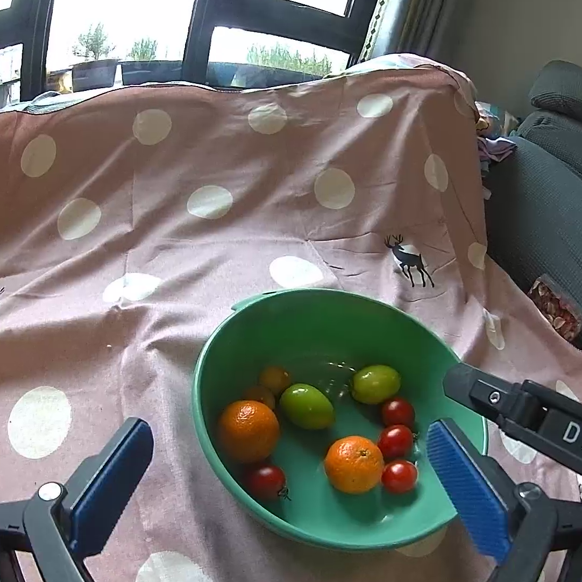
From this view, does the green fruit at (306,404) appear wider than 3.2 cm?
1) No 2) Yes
2

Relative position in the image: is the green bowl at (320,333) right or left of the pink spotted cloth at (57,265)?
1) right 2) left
1

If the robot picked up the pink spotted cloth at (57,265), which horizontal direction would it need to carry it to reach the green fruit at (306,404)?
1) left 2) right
2

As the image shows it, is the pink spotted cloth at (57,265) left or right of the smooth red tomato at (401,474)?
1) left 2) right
1

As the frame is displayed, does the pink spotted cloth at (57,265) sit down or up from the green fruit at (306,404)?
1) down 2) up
2

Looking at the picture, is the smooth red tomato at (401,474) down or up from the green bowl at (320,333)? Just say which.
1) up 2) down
2

